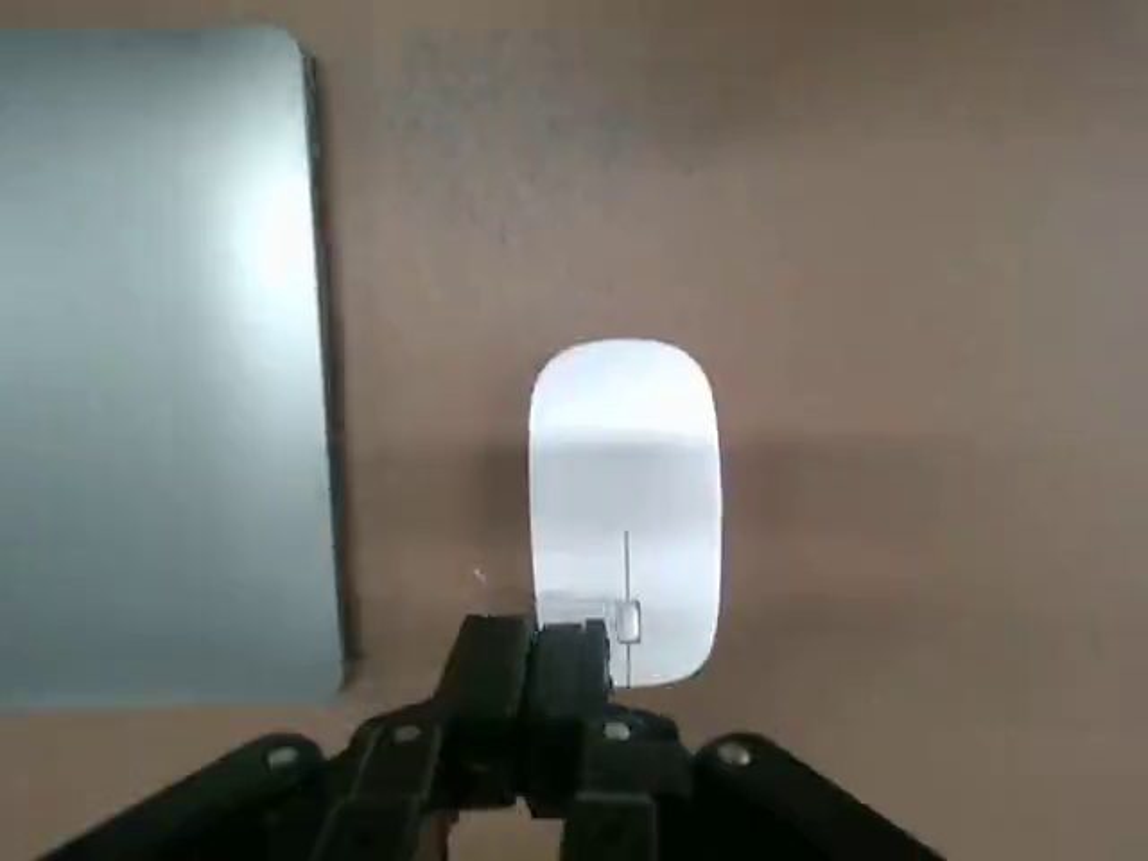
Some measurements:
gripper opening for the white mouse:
59 mm
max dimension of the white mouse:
110 mm
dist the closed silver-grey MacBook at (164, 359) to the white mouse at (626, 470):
149 mm
